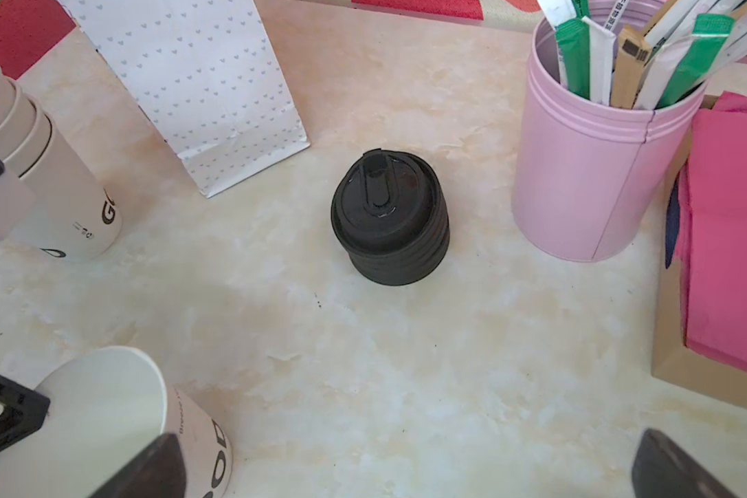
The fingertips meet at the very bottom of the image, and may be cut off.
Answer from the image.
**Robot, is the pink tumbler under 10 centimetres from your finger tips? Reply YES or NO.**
NO

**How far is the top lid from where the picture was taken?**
The top lid is at a depth of 35.2 centimetres.

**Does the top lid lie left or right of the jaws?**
To bring the tool in line with the top lid, nudge it left.

